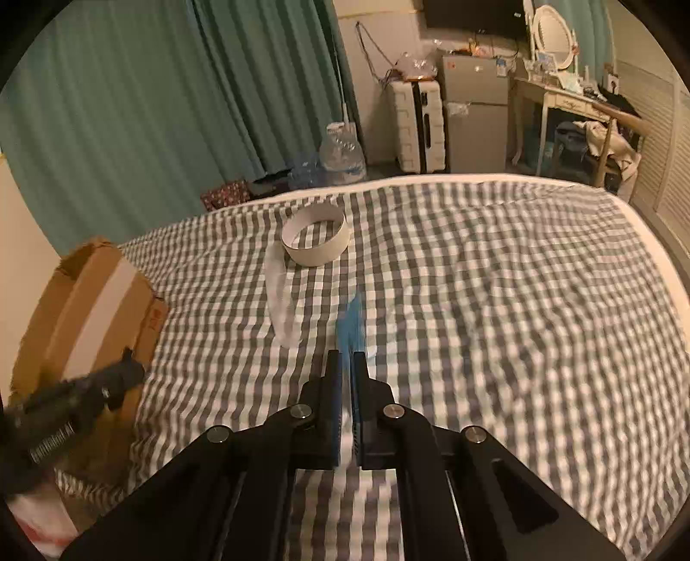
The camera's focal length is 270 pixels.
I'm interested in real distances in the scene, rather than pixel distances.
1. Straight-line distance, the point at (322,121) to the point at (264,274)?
1.77 m
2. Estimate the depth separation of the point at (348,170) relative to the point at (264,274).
1.04 m
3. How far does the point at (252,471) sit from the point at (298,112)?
2.05 m
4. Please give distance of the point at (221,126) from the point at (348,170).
1.02 m
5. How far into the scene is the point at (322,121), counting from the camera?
1.63 m
